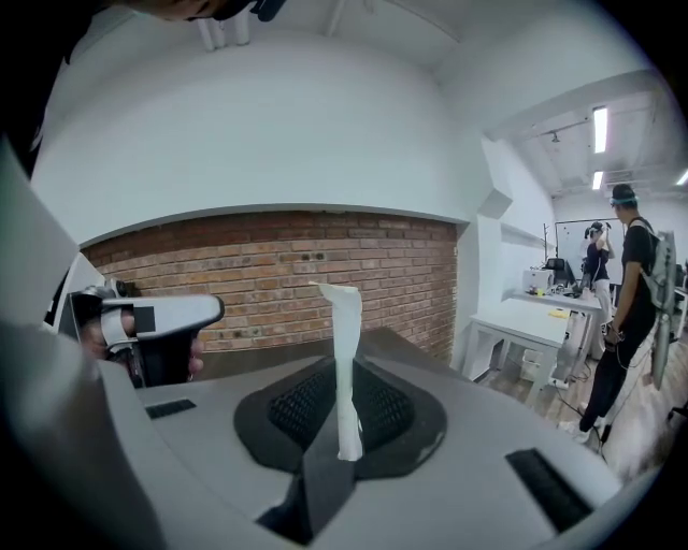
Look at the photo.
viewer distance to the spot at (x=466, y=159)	86 cm
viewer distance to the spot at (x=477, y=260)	96 cm
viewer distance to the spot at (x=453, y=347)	117 cm
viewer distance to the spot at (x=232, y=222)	66 cm
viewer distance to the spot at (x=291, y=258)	76 cm
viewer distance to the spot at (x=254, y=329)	72 cm
